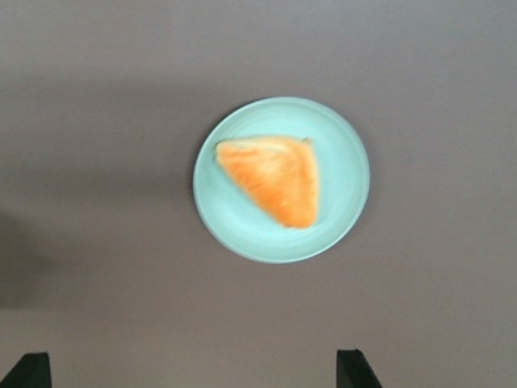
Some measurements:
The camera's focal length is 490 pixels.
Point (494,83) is 0 mm above the table.
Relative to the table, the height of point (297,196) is 29 mm.
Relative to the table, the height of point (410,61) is 0 mm.
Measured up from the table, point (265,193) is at 34 mm.
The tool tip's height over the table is 429 mm.
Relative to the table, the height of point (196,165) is 16 mm.
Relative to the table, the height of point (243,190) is 29 mm.
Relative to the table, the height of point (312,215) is 21 mm.
